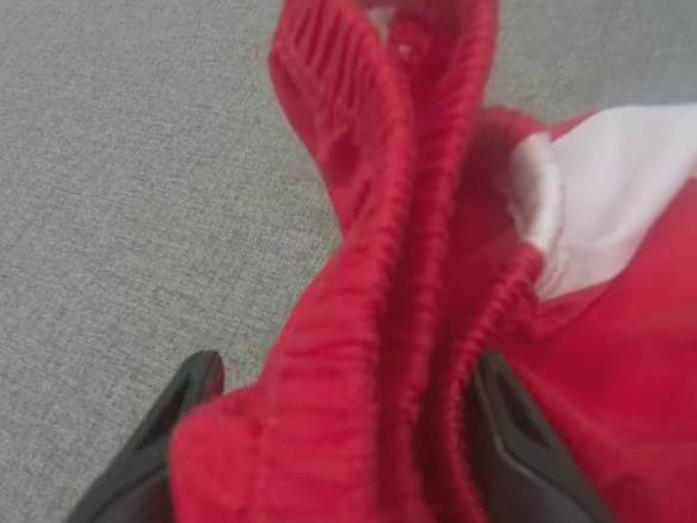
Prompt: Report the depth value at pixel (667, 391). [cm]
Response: approx. 11.4cm

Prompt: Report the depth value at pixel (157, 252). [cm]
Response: approx. 17.5cm

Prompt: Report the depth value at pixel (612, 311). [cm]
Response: approx. 12.3cm

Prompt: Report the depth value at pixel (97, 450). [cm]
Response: approx. 14.6cm

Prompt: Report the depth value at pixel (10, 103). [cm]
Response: approx. 25.1cm

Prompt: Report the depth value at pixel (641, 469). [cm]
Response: approx. 10.6cm

